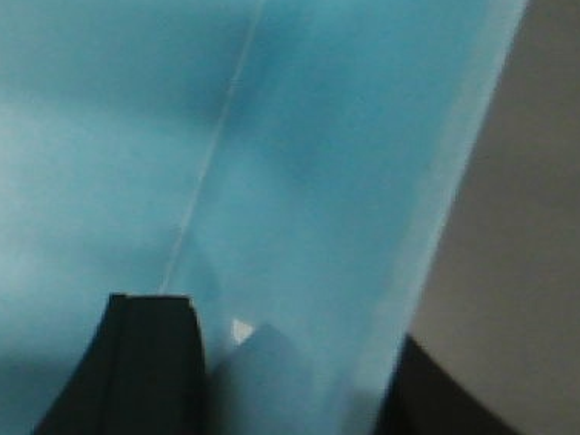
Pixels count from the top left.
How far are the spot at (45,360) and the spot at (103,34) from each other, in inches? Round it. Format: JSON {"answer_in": 3}
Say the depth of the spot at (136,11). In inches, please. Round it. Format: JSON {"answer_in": 6}
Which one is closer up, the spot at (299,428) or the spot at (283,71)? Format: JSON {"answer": "spot at (299,428)"}
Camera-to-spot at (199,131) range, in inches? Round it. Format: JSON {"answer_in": 6}
